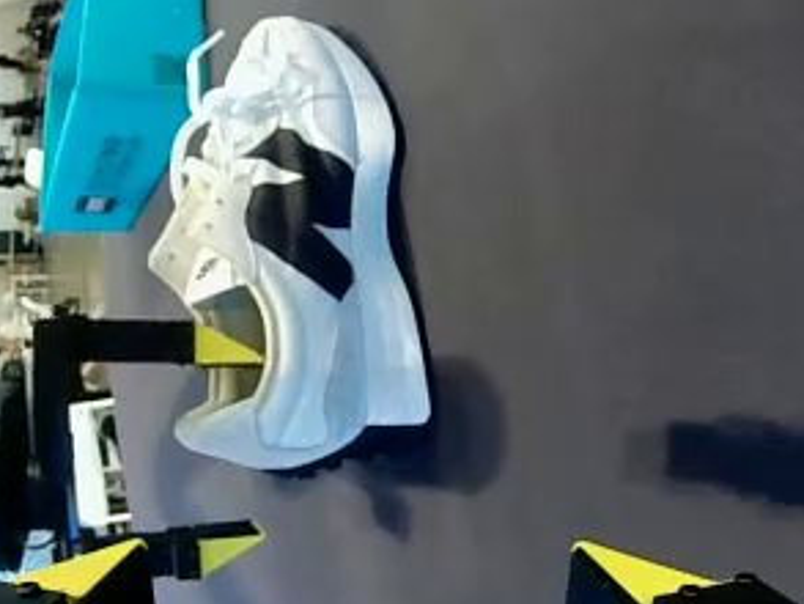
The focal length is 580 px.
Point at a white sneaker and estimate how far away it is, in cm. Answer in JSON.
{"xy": [273, 251], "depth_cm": 27.6}
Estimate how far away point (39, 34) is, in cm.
528.6
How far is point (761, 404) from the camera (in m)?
0.165
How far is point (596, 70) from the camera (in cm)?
20.8
